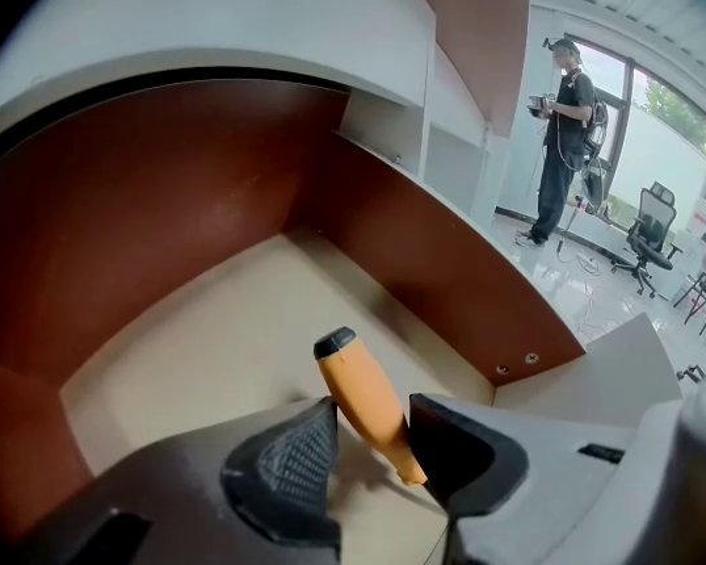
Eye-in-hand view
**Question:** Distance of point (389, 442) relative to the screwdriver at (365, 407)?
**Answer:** 0.03 meters

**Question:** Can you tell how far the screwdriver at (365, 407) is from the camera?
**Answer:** 0.09 meters

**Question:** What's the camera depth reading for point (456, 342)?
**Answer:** 0.17 meters

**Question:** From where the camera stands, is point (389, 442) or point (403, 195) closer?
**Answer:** point (389, 442)

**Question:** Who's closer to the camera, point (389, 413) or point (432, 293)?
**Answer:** point (389, 413)

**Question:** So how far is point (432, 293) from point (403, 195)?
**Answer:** 0.08 meters

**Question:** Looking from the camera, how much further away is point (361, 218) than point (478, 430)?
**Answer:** 0.12 meters

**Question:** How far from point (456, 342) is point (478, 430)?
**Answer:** 0.13 meters

